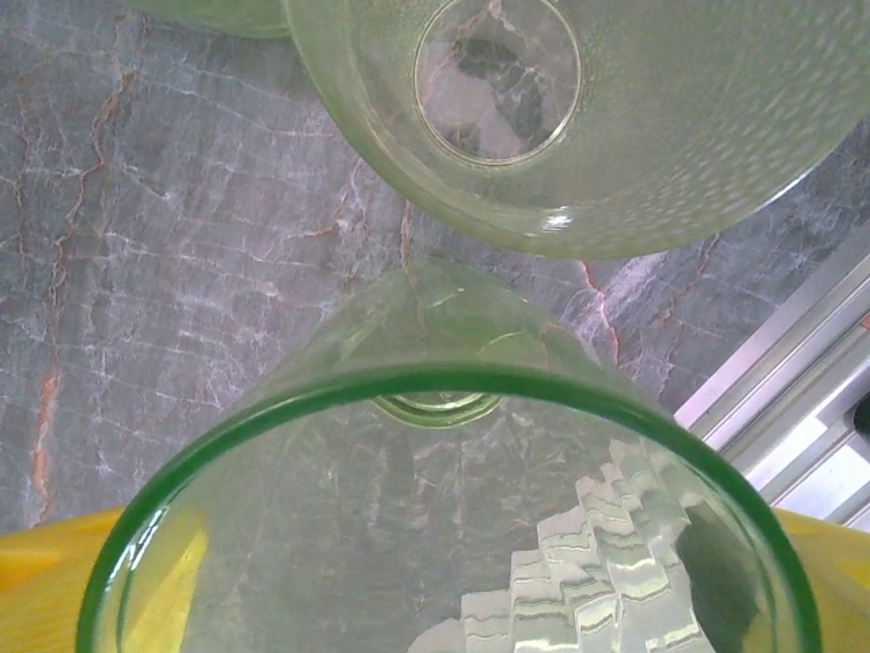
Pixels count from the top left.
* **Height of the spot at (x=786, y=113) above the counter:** 10.2 centimeters
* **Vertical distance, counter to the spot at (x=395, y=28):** 0.0 centimeters
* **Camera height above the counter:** 18.4 centimeters
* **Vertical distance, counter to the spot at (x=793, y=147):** 10.8 centimeters
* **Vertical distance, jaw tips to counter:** 10.4 centimeters
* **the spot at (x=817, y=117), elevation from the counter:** 10.8 centimeters
